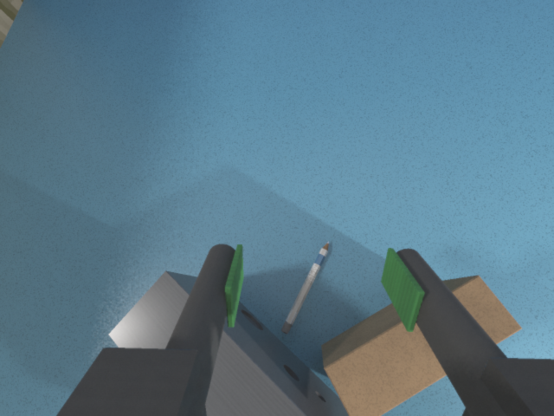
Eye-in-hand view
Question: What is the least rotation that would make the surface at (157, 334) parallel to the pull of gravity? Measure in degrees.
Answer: 90

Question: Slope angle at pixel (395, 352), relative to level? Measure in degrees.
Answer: 0

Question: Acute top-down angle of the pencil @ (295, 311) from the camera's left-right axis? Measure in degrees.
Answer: 61

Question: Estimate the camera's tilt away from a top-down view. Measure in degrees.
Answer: 20

